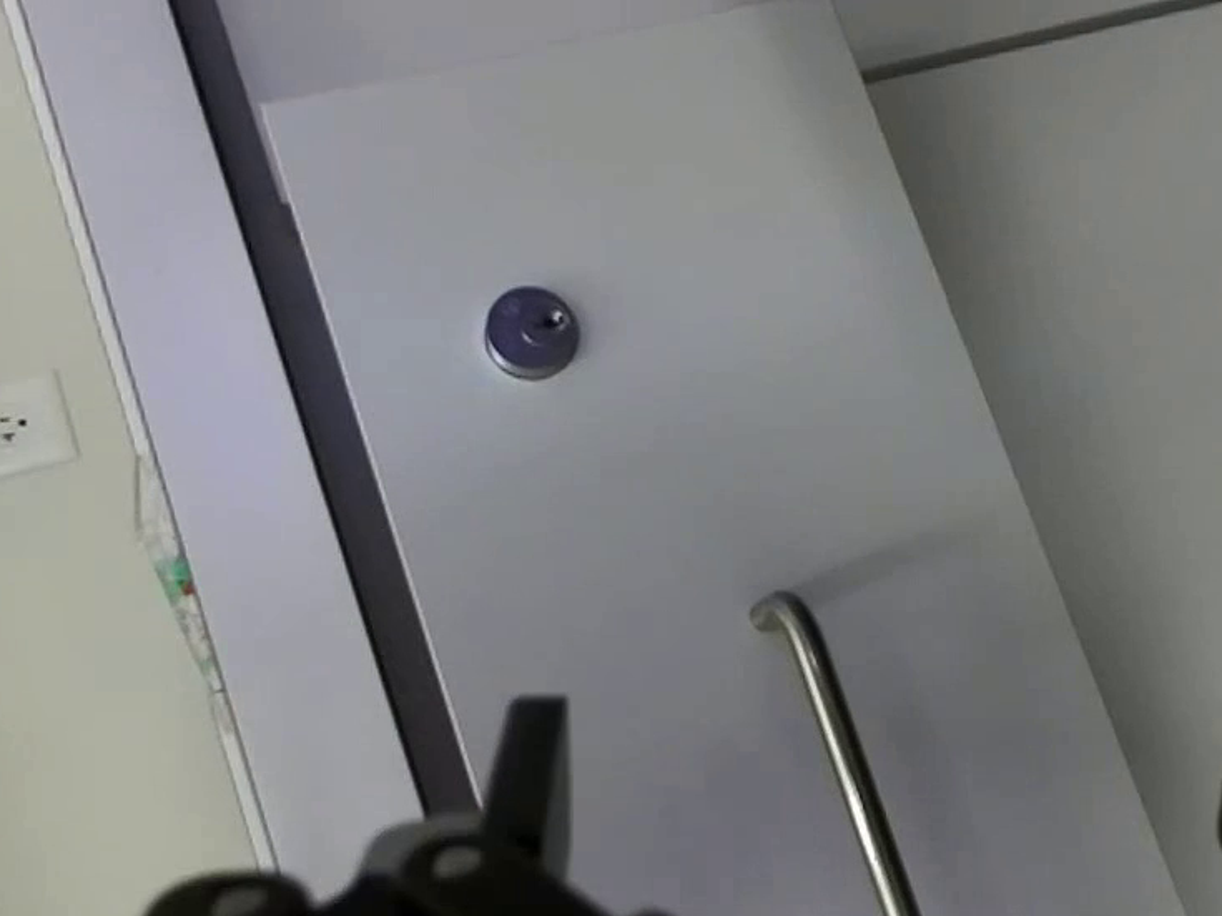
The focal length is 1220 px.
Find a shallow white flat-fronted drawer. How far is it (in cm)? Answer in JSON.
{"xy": [654, 484], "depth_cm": 30.6}
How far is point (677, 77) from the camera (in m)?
0.33
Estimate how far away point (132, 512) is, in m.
0.92
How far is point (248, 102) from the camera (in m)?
0.35
